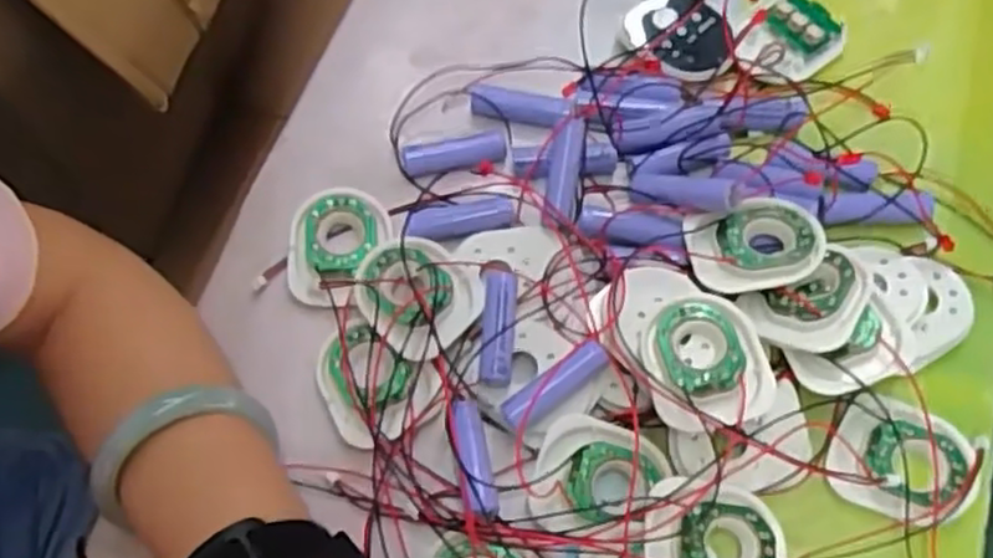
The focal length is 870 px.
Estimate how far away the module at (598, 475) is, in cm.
35.0
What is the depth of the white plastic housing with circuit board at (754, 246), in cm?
37.4
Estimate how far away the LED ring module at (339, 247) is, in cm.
40.3
